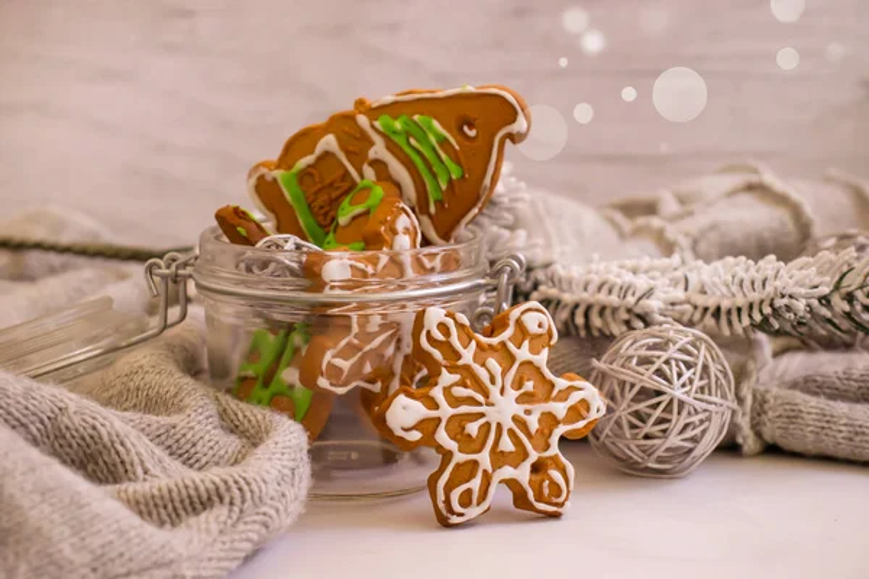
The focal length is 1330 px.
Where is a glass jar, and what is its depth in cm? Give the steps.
Position in the image: (332, 343)
Endpoints: (202, 245), (433, 456)
Size in the image = sqrt((433 - 202)^2 + (456 - 245)^2) = 313 px
Physical size: about 10.5 cm
Depth = focal length * physical size / size in the image = 1330 * 10.5 / 313 = 44.6 cm
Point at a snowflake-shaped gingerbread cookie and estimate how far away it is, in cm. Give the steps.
Position in the image: (490, 413)
Endpoints: (461, 314), (522, 508)
Size in the image = sqrt((522 - 461)^2 + (508 - 314)^2) = 203 px
Physical size: about 6.5 cm
Depth = focal length * physical size / size in the image = 1330 * 6.5 / 203 = 42.6 cm
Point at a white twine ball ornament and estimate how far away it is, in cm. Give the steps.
Position in the image: (662, 401)
Endpoints: (637, 475), (687, 329)
Size in the image = sqrt((687 - 637)^2 + (475 - 329)^2) = 154 px
Physical size: about 5.2 cm
Depth = focal length * physical size / size in the image = 1330 * 5.2 / 154 = 44.9 cm
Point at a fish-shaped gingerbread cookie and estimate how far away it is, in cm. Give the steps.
Position in the image: (399, 155)
Endpoints: (251, 193), (529, 126)
Size in the image = sqrt((529 - 251)^2 + (193 - 126)^2) = 286 px
Physical size: about 10.1 cm
Depth = focal length * physical size / size in the image = 1330 * 10.1 / 286 = 47.0 cm
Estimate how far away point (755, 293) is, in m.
0.47
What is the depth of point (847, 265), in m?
0.47
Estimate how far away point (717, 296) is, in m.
0.48
